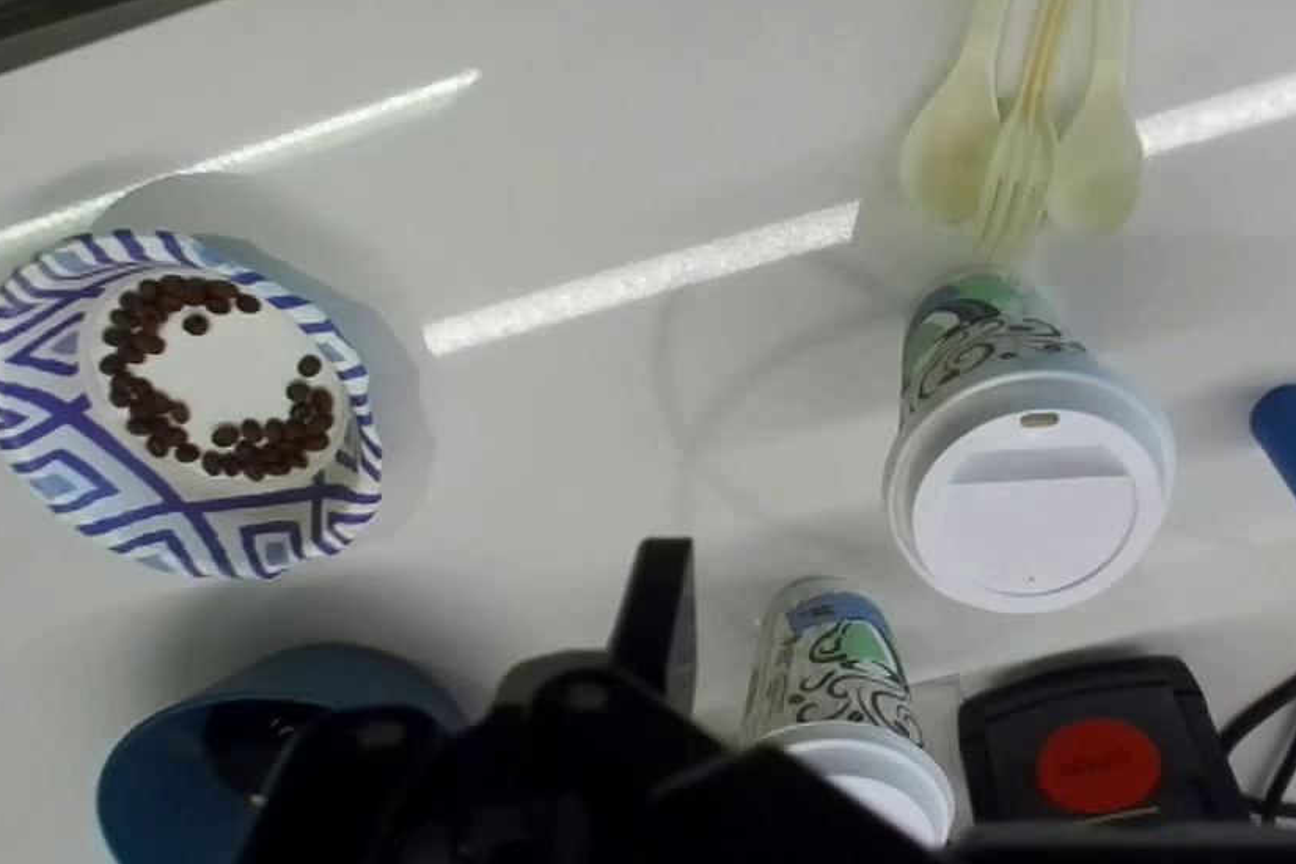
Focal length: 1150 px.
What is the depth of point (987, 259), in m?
0.440
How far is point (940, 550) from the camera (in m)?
0.355
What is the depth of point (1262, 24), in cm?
39.5
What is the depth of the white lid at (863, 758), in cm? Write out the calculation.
Physical span ~ 6.2 cm
Endpoints: (811, 723), (950, 816)
Apparent span = sqrt((950 - 811)**2 + (816 - 723)**2) = 167 px
Distance from the camera = focal length * physical span / apparent span = 1150 * 6.2 / 167 = 42.7 cm
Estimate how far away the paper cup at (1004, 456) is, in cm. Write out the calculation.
Physical span ~ 8.3 cm
Endpoints: (908, 559), (1095, 360)
Apparent span = sqrt((1095 - 908)**2 + (559 - 360)**2) = 273 px
Distance from the camera = focal length * physical span / apparent span = 1150 * 8.3 / 273 = 35.0 cm
